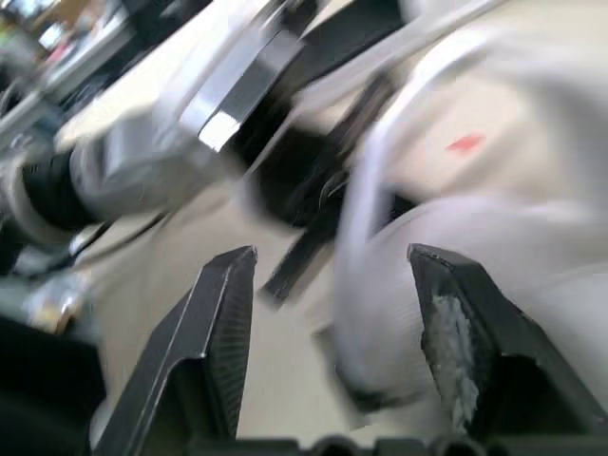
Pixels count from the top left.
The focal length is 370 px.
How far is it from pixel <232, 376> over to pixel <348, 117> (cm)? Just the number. 12.0
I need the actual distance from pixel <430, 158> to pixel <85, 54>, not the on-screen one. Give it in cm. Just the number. 132.4
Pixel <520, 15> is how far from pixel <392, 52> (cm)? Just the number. 8.7
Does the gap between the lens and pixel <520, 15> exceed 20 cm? yes
